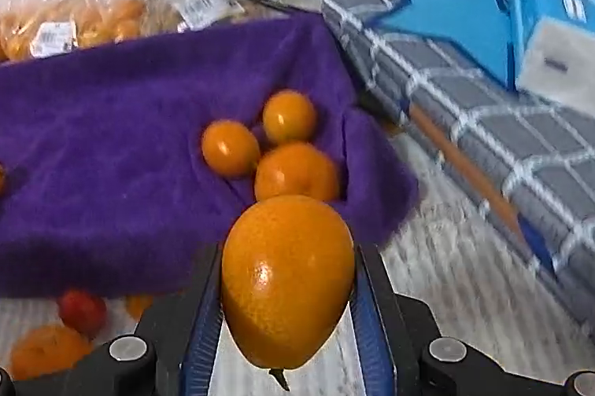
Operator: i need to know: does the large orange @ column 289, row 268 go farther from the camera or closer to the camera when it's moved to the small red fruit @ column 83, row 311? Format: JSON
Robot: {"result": "farther"}
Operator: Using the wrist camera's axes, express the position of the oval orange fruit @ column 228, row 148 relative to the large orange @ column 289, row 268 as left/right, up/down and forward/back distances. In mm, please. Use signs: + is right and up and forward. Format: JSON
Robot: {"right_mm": -33, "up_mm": 21, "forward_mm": 171}
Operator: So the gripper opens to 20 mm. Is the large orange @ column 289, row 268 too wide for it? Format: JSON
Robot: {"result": true}
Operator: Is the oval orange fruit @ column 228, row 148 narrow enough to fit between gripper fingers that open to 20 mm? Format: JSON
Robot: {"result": false}
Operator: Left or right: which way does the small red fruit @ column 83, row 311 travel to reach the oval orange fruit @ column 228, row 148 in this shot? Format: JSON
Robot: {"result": "right"}
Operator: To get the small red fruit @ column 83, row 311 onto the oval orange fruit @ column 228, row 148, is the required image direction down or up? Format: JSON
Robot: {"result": "up"}
